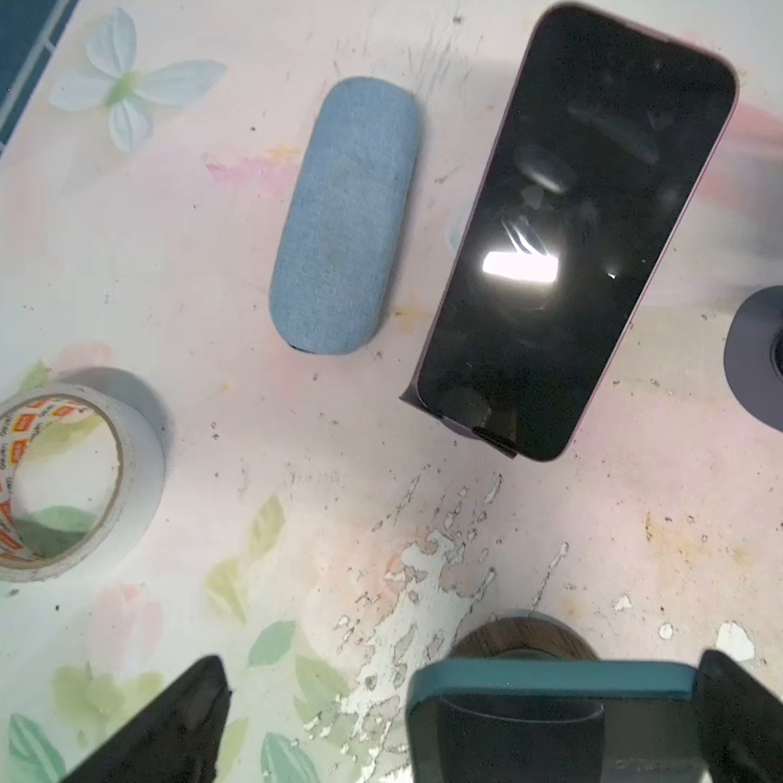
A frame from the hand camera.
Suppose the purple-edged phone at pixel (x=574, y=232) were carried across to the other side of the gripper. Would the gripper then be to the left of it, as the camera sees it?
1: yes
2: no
2
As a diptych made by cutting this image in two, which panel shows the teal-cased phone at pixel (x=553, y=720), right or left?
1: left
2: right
2
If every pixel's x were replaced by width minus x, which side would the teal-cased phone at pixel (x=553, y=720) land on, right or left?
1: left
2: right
1
